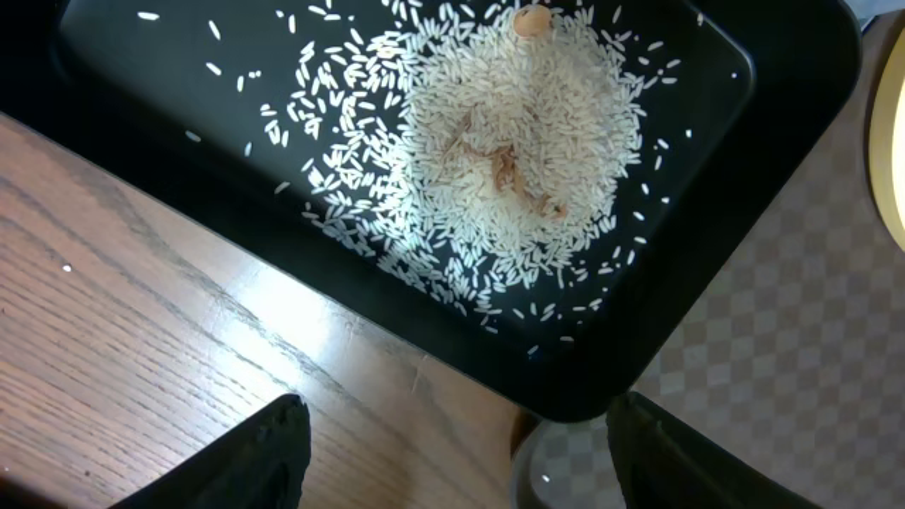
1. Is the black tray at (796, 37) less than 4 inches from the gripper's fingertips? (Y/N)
N
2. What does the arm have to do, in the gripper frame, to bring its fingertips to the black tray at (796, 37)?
right by 5.2 inches, up by 2.8 inches, forward by 5.0 inches
